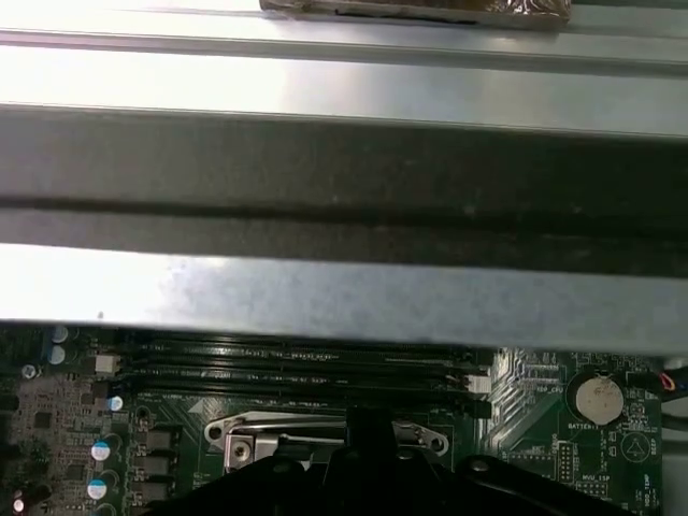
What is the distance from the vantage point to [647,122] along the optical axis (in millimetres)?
219

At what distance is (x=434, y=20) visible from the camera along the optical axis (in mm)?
222

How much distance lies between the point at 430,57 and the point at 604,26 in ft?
0.31

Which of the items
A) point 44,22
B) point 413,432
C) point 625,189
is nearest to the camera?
point 625,189

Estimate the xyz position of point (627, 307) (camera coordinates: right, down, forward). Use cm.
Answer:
(2.5, 0.4, 3.7)

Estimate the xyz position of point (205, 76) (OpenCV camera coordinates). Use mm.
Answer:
(-71, -97, 221)

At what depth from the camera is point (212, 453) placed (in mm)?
179

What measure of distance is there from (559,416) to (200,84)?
23.3 centimetres

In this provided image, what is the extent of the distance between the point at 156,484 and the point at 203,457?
21mm

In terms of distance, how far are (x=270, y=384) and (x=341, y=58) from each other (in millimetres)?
167

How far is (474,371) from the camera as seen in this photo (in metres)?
0.17

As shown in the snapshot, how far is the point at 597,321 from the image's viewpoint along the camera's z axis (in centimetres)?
3.7

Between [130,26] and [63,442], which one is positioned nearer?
[63,442]

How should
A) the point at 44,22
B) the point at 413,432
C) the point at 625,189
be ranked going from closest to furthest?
the point at 625,189
the point at 413,432
the point at 44,22

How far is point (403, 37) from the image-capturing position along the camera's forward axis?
0.22m

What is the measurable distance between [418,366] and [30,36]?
25.8 cm

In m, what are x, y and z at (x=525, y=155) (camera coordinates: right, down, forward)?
(0.016, -0.009, 0.036)

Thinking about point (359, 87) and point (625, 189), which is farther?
point (359, 87)

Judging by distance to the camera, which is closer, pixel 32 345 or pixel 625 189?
pixel 625 189

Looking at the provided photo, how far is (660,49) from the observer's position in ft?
0.73

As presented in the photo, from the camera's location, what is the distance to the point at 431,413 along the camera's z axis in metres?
0.18

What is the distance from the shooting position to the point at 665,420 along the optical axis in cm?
19.4
